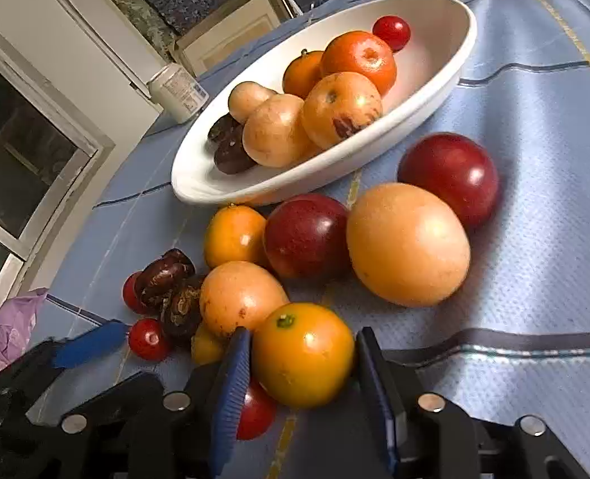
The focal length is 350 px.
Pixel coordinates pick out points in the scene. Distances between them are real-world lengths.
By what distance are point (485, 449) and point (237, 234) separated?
0.135 m

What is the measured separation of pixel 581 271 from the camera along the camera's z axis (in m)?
0.090

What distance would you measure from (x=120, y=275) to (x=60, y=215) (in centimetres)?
113.9

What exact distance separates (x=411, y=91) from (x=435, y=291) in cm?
14.9

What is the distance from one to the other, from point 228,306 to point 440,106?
0.160 m

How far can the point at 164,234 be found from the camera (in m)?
0.294

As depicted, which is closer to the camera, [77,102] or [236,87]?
[236,87]

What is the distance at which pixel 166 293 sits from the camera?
0.621 ft

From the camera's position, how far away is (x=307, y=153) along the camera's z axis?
0.200 metres

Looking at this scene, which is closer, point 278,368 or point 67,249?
point 278,368

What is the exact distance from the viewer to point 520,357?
0.291 feet

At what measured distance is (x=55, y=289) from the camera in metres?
0.406

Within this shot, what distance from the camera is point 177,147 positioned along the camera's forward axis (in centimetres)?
43.8

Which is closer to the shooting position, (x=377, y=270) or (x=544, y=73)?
(x=377, y=270)

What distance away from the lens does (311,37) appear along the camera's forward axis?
1.028ft

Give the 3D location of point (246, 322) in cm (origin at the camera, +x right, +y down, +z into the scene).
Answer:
(-1.8, 3.1, 12.6)

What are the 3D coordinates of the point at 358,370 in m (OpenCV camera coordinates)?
(0.022, 0.044, 0.110)

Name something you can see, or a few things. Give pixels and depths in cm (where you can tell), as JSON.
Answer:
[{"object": "yellow-orange fruit", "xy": [302, 355], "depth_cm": 10.3}, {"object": "blue tablecloth", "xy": [589, 231], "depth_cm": 9.4}, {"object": "white oval bowl", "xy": [437, 69]}]
